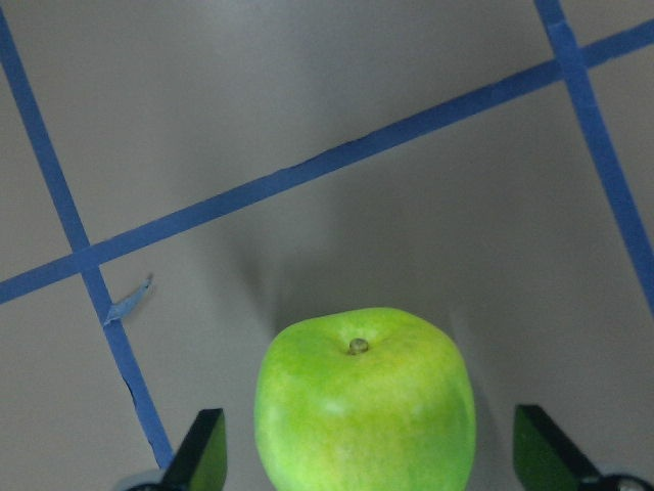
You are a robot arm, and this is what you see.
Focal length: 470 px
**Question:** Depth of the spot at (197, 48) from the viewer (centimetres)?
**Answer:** It's about 21.2 cm away.

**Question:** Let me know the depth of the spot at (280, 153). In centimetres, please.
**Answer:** Close to 21.1 cm.

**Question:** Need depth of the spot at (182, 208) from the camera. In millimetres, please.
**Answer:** Roughly 217 mm from the viewpoint.

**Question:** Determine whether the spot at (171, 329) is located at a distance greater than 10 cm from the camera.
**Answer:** Yep

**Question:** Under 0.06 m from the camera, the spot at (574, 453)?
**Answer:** Nope

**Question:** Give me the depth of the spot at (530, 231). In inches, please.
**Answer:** The depth is 8.0 in.

